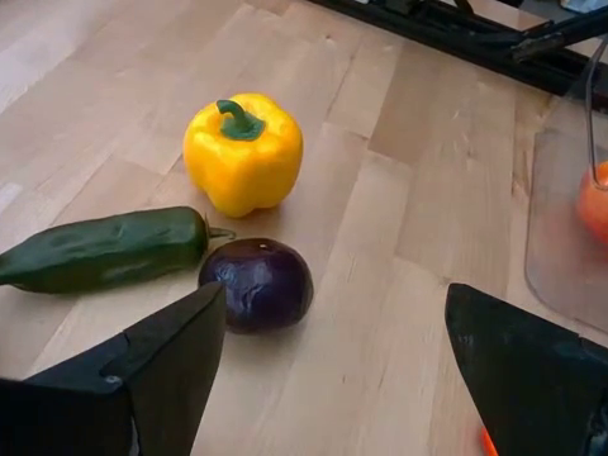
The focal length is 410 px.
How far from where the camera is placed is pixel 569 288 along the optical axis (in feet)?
1.093

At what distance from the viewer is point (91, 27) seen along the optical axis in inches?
15.52

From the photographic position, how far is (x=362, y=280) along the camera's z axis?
30.1 centimetres

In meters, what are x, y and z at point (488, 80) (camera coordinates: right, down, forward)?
(0.213, -0.170, 0.475)

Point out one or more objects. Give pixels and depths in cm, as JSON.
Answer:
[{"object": "yellow pepper", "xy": [243, 151], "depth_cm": 25.0}, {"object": "green chili", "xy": [99, 248], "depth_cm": 24.1}, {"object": "purple onion", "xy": [259, 284], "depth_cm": 22.5}]

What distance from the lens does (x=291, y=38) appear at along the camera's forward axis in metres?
0.445

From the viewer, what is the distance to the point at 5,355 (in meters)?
0.230

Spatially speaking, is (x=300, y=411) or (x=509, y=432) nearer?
(x=509, y=432)

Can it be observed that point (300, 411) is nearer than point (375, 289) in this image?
Yes

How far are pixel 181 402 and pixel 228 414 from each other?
6.95 inches

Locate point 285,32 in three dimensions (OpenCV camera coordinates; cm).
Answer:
(-2.0, -21.4, 44.9)

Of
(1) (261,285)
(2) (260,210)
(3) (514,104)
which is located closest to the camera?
(1) (261,285)

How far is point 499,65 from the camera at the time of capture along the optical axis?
478 millimetres

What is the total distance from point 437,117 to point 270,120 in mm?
224

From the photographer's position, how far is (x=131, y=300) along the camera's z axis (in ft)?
0.855

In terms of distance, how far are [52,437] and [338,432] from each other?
22.9 centimetres

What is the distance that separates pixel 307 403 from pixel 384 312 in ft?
0.276

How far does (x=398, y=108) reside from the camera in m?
0.415
